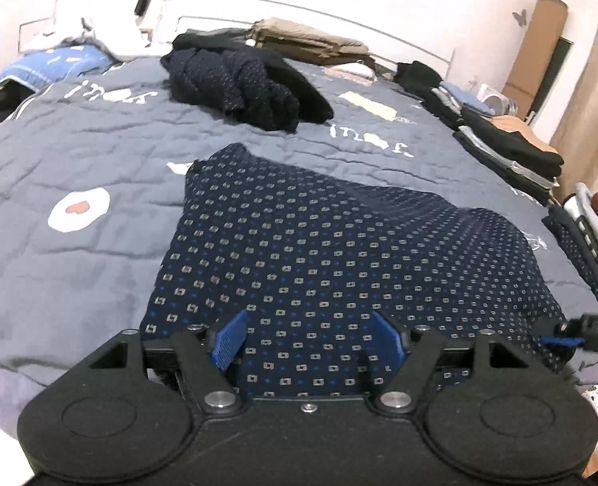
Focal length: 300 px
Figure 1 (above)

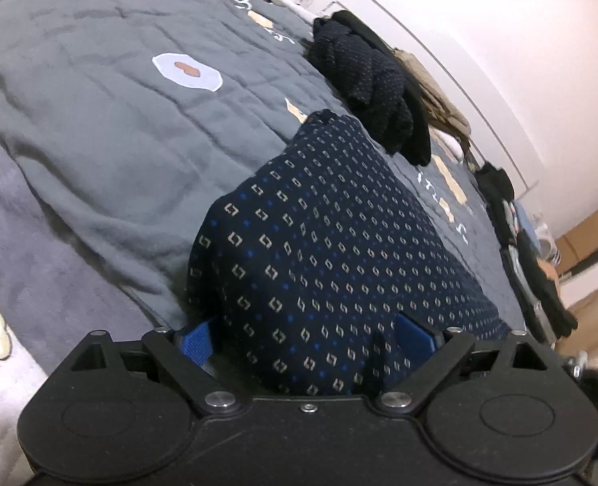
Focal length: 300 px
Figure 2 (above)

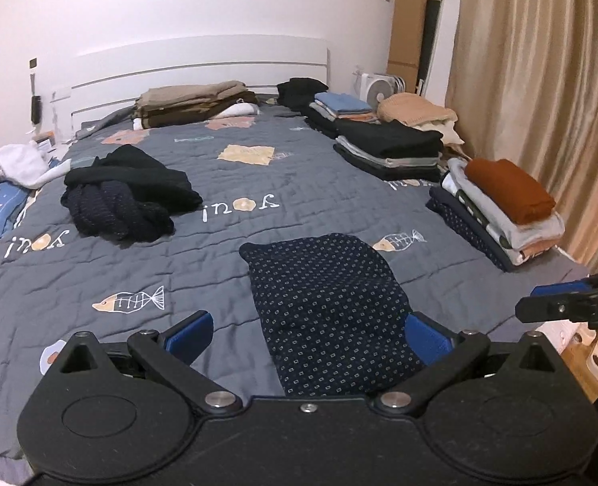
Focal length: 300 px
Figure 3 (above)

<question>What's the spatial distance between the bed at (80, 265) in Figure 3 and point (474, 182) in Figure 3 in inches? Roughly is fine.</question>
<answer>35 inches</answer>
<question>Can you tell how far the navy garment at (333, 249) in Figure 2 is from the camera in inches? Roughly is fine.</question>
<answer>I'd say 6 inches.</answer>
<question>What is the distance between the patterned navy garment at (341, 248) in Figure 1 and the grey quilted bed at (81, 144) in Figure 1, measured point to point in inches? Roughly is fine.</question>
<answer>The distance is about 14 inches.</answer>
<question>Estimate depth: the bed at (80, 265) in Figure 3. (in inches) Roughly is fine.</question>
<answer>19 inches or so.</answer>
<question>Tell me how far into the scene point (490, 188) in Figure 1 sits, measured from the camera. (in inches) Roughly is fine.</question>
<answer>Point (490, 188) in Figure 1 sits about 23 inches away.</answer>
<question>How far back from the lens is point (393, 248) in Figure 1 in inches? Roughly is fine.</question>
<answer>I'd say 9 inches.</answer>
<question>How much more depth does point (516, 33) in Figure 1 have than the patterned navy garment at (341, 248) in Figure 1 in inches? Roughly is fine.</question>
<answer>Close to 44 inches.</answer>
